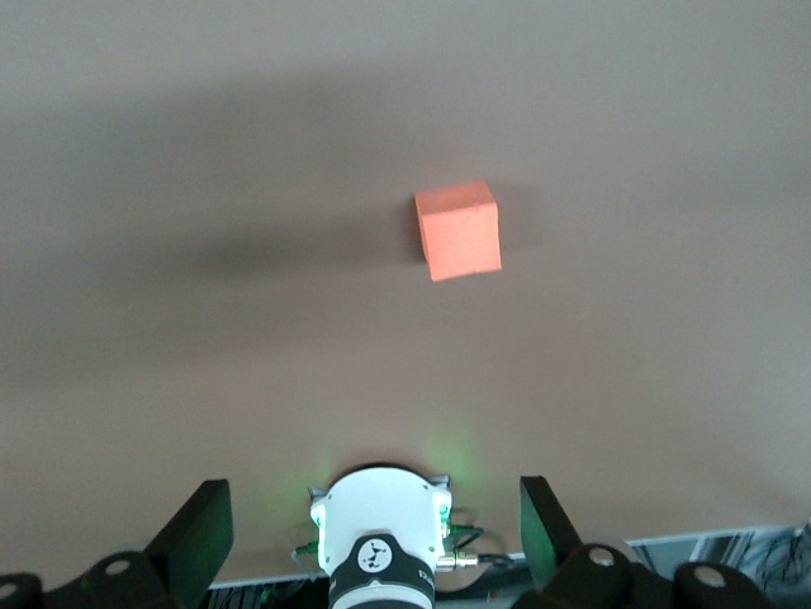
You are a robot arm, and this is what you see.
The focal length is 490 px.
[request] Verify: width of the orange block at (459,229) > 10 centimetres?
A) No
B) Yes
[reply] A
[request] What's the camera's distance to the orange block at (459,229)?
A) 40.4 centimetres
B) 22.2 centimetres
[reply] A
